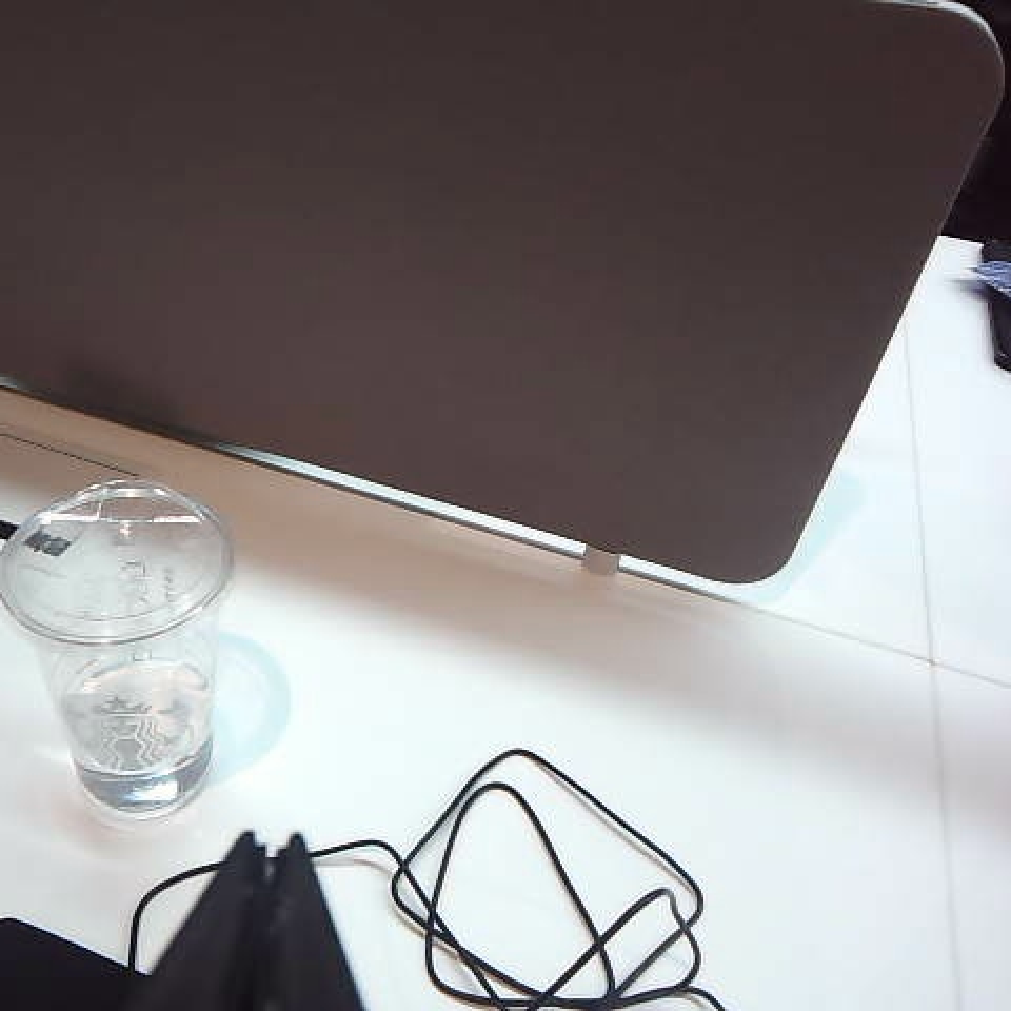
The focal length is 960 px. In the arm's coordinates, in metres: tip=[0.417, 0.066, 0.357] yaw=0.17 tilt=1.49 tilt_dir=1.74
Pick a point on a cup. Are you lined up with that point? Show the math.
Cup: pixel (112, 578)
Going straight down, the gripper lands: below the picture
Error right in the picture ≈ -0.085 m
Error up in the picture ≈ 0.237 m
Picture right, in the arm's axes = (cos(yaw), sin(yaw)) = (cos(0.17), sin(0.17)) = (0.986, 0.169)
Picture up, in the arm's axes = (-sin(yaw), cos(yaw)) = (-0.169, 0.986)
Move = error right · picture right + error up · picture up = -0.085 · (0.986, 0.169) + 0.237 · (-0.169, 0.986) = (-0.124, 0.219) m
New position = tip + move = (0.417, 0.066) + (-0.124, 0.219) = (0.293, 0.285) m
Distance to move = √((-0.124)² + 0.219²) = 0.252 m
Lined up (within 0.02 m)? 0.252 ≥ 0.02, so no
